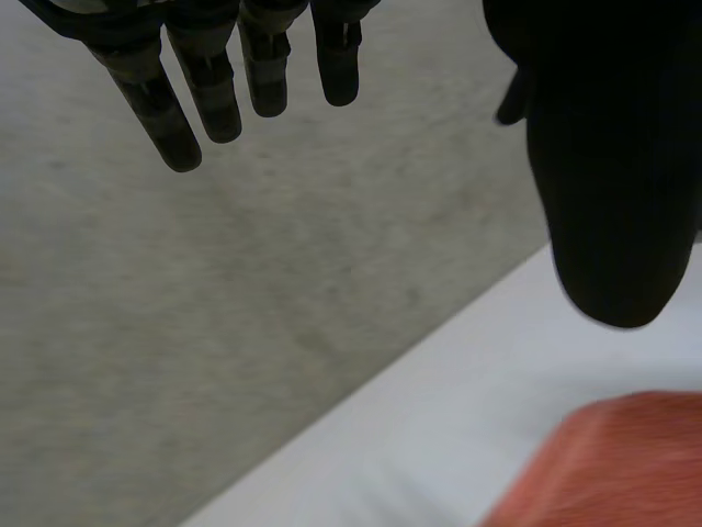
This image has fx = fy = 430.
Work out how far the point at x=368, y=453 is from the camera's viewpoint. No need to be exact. 47 centimetres.
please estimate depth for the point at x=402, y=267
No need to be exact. 71 centimetres.
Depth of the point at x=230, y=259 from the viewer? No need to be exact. 62 centimetres.
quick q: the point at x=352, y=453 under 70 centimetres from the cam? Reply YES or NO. YES.
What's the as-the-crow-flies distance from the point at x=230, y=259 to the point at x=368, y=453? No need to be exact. 33 centimetres.
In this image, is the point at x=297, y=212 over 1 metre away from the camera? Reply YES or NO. NO.
